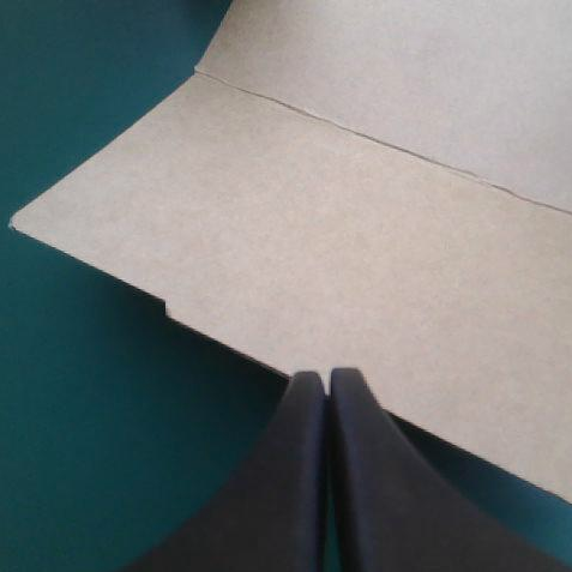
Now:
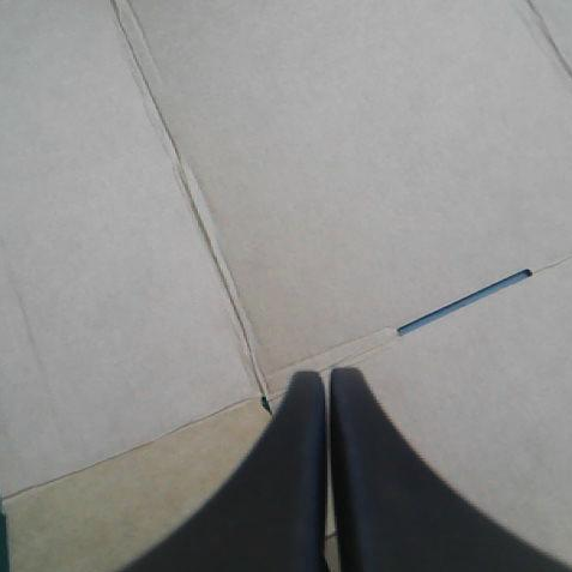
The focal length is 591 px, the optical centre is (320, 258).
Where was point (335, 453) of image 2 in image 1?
on the gripper
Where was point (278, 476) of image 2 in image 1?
on the gripper
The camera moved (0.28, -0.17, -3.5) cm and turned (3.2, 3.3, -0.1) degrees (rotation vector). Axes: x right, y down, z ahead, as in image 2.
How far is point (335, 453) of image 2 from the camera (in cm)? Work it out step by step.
Same point in image 1: it moves with the camera, so can't triangulate
Depth by eye ~ 9.7 cm
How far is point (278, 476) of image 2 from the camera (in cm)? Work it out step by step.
Same point in image 1: it moves with the camera, so can't triangulate
Depth by eye ~ 7.9 cm
